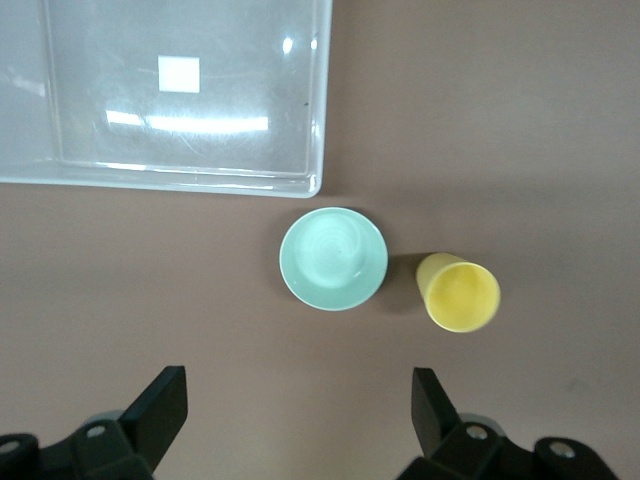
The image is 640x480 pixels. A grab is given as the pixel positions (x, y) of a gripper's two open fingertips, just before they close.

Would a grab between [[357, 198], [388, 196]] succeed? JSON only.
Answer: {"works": false, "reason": "misses"}

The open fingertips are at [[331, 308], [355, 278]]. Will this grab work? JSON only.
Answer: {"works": false, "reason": "slips"}

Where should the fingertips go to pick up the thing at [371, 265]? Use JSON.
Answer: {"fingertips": [[363, 252], [393, 248]]}

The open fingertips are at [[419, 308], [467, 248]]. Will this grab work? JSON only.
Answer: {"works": true}

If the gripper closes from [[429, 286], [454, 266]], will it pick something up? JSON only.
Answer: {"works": false, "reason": "too_narrow"}

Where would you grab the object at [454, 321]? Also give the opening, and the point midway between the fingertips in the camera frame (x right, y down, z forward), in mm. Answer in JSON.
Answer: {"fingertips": [[418, 308], [476, 256]], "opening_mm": 90, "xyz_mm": [146, 45, 453]}

